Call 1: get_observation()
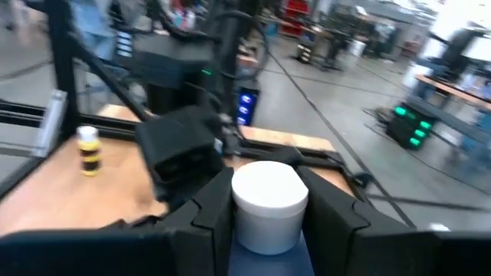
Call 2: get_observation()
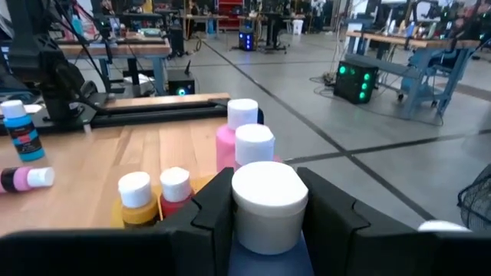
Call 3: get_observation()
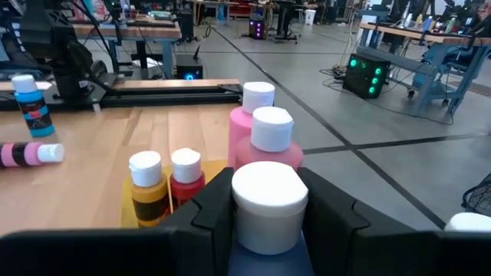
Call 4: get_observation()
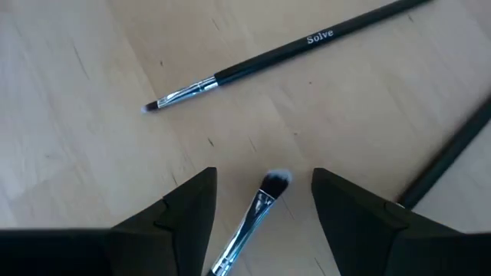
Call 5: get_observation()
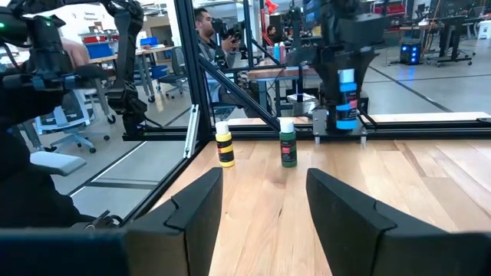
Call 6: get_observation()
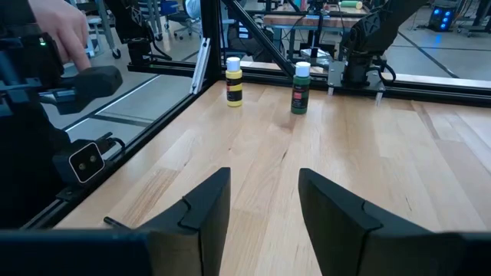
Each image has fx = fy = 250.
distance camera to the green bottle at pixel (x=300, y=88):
0.5 m
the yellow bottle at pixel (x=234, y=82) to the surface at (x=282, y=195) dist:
0.3 m
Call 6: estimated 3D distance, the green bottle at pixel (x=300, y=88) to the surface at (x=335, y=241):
0.4 m
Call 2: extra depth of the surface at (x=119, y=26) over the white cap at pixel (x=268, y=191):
1.9 m
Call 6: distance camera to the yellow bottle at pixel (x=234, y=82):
0.5 m
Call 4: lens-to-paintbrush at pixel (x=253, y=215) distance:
0.1 m
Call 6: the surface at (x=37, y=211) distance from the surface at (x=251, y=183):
0.3 m
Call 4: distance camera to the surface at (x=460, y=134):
0.1 m
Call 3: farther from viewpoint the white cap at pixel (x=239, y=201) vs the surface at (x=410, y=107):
the surface at (x=410, y=107)
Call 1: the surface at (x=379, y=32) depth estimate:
5.4 m
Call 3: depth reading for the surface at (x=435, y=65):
2.6 m
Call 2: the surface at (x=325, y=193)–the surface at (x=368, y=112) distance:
3.3 m
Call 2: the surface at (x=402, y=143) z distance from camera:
2.3 m
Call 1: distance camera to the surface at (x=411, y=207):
2.1 m
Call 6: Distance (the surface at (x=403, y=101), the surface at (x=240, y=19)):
0.4 m
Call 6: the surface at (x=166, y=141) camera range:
0.4 m
